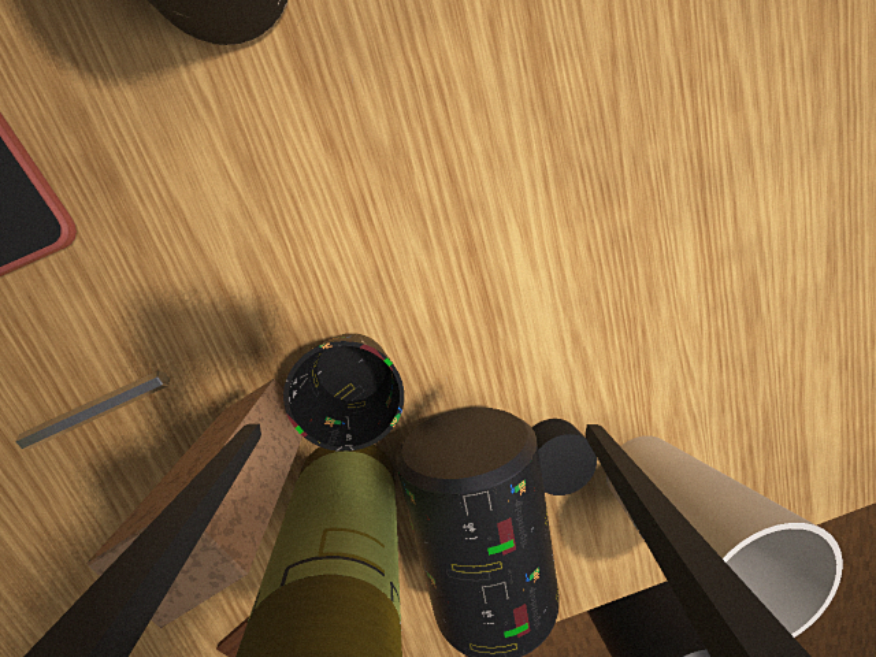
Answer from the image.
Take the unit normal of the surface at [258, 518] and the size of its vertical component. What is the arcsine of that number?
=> Roughly 0 degrees.
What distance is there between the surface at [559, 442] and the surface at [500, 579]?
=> Roughly 82 mm.
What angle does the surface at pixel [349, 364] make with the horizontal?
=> Roughly 0 degrees.
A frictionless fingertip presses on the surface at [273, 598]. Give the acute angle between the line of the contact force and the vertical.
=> Roughly 90 degrees.
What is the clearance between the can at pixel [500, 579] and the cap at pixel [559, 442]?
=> Roughly 4 mm.
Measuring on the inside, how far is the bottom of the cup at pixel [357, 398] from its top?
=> Roughly 40 mm.
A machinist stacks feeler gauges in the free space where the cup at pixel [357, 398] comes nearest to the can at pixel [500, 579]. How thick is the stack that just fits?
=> Roughly 16 mm.
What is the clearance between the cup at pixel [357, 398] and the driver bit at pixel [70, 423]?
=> Roughly 74 mm.
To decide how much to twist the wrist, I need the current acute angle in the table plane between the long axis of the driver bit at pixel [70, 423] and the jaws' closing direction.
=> Roughly 25 degrees.
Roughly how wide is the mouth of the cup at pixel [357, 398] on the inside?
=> Roughly 51 mm.
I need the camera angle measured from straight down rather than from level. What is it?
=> Roughly 16 degrees.
